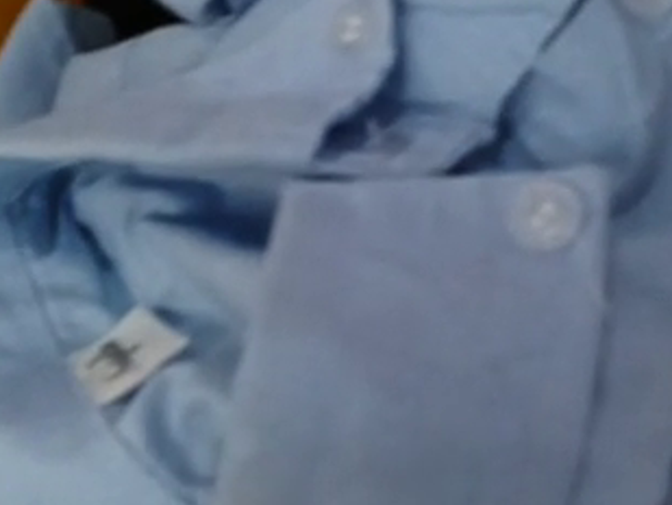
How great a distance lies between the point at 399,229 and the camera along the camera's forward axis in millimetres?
161

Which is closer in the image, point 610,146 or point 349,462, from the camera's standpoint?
point 349,462

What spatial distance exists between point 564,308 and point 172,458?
2.59 inches

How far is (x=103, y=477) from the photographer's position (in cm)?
17.6

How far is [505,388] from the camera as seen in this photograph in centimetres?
14.6

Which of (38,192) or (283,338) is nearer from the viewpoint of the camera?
(283,338)

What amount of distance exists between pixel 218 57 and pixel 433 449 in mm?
116

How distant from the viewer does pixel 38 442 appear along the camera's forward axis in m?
0.185

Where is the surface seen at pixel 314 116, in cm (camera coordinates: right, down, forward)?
(-0.4, -2.2, 18.2)

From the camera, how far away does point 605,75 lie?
17.9 cm

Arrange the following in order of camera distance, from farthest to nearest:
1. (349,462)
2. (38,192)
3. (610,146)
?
(38,192) > (610,146) > (349,462)

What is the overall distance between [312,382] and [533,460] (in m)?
0.031

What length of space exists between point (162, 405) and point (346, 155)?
5.0 cm

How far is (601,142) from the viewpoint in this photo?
0.181 meters

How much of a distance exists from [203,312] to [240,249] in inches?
0.72

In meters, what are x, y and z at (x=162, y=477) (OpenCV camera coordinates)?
(-0.027, 0.035, 0.172)

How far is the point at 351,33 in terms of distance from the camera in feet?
0.639

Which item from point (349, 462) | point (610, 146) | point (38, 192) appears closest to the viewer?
point (349, 462)

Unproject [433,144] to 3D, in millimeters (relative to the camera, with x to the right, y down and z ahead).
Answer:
(16, -18, 182)

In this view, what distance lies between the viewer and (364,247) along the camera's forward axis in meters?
0.158

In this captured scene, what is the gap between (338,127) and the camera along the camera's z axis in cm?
18.6

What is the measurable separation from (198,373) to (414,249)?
4.4 centimetres
